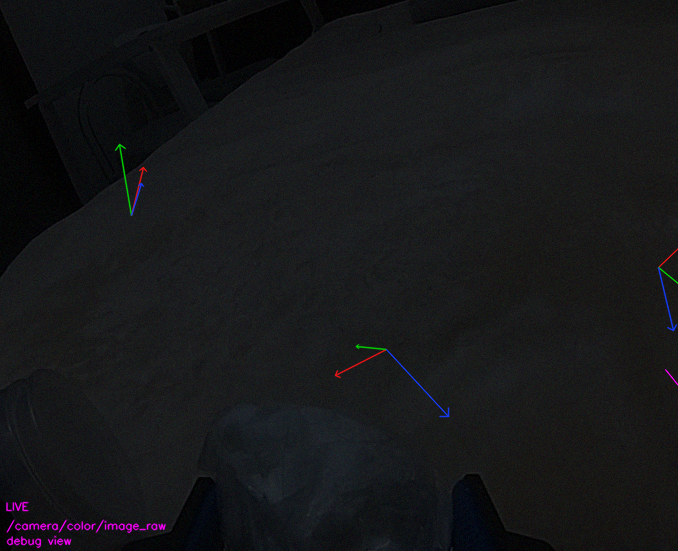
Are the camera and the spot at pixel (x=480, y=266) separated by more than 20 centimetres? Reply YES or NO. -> YES
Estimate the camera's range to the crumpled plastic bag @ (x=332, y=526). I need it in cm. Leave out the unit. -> 9.1
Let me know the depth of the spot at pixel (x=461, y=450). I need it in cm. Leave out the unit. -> 24.1
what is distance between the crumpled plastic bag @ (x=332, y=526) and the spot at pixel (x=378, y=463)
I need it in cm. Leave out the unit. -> 1.6
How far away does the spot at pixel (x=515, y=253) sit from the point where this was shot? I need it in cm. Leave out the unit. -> 32.8
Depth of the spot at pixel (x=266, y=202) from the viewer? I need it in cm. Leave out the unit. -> 53.6
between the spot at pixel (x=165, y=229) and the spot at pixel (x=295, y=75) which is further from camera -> spot at pixel (x=295, y=75)
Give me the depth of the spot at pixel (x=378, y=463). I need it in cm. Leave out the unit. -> 10.1
